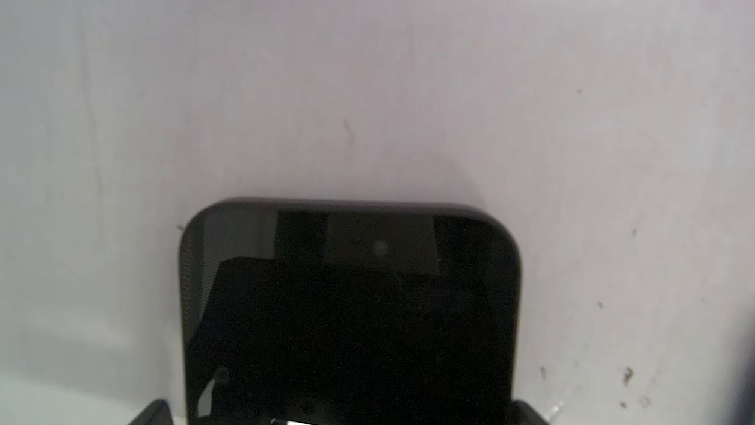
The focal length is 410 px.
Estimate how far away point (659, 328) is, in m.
0.092
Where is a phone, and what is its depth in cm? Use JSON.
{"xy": [351, 309], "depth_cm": 8.9}
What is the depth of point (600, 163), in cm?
8.7
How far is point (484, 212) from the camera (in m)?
0.090
